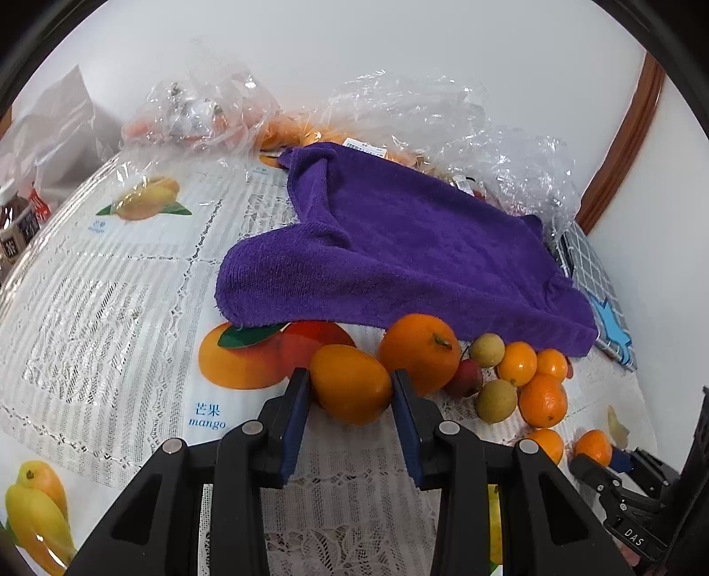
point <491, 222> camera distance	34 cm
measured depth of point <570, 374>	21 cm
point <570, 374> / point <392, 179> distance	29 cm
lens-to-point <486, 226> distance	34 cm
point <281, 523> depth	8 cm
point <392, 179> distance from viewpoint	29 cm
